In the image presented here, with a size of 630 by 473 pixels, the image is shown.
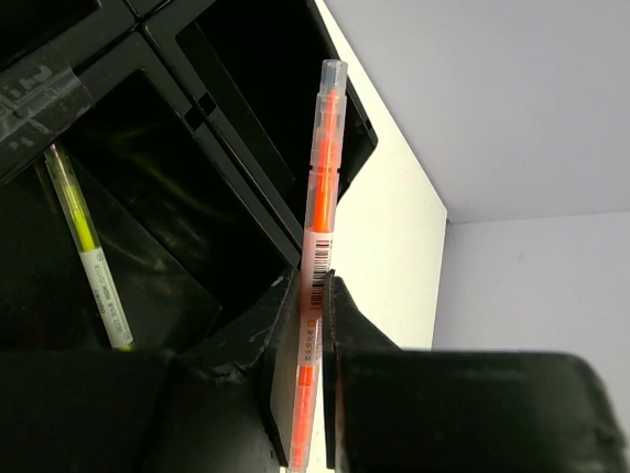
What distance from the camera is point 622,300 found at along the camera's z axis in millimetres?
520

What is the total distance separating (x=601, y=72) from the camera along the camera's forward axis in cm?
39.7

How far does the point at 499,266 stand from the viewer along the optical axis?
62.8 centimetres

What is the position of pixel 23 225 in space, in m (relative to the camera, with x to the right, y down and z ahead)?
(-0.123, -0.005, 0.185)

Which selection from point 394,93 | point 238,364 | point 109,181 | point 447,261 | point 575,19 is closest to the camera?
point 238,364

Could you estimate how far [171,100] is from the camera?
0.518 ft

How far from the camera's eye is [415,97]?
0.484 meters

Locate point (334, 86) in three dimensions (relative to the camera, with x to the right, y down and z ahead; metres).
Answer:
(0.006, -0.044, 0.127)

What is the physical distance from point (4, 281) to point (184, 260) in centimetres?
8.6

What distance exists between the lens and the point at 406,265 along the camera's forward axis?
521 millimetres

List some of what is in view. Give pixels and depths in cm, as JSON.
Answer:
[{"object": "thin pink pen", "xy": [323, 178], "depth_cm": 12.9}, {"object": "black tray", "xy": [235, 161], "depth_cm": 18.5}, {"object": "yellow pen", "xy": [86, 248], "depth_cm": 19.8}]

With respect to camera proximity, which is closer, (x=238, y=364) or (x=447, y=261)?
(x=238, y=364)

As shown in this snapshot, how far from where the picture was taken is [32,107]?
119 mm

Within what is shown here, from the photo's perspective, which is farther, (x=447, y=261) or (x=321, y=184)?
(x=447, y=261)

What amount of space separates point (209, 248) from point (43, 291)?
7.7 cm

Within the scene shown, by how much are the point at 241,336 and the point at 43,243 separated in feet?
0.478

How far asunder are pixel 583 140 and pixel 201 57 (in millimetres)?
429

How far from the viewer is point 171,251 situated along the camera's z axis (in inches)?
9.50
